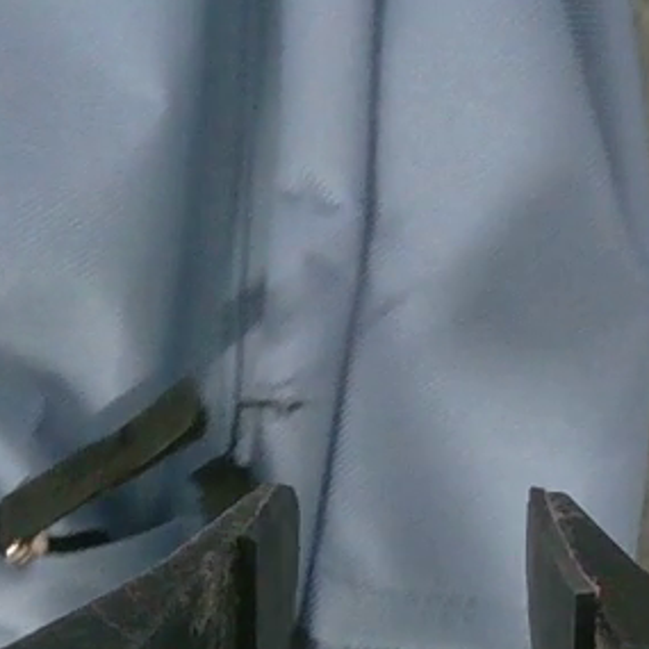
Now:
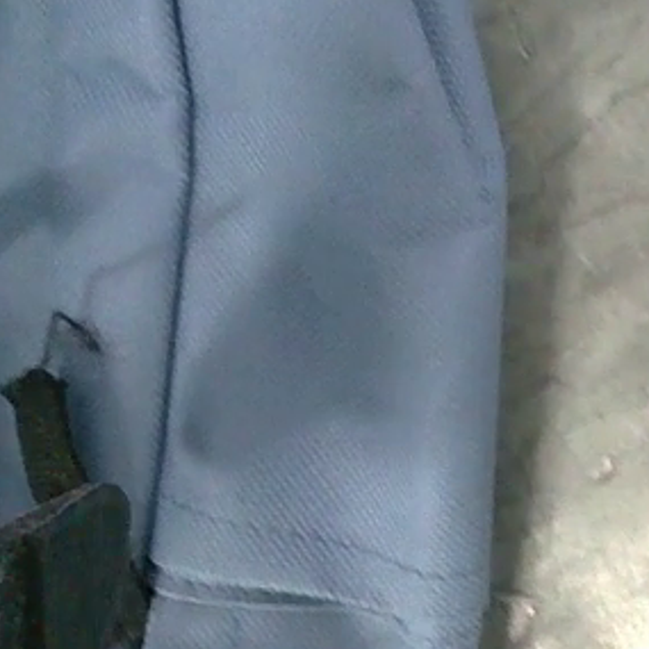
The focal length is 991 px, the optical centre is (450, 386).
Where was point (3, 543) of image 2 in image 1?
on the gripper
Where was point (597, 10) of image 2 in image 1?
out of view
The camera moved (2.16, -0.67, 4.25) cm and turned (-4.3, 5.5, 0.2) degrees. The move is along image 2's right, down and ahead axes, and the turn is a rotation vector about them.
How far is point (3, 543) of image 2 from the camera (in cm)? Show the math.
In image 1: it moves with the camera, so can't triangulate
Depth ≈ 11.4 cm
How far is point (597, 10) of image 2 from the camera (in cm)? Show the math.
In image 1: out of view, so can't triangulate
Depth ≈ 14.3 cm
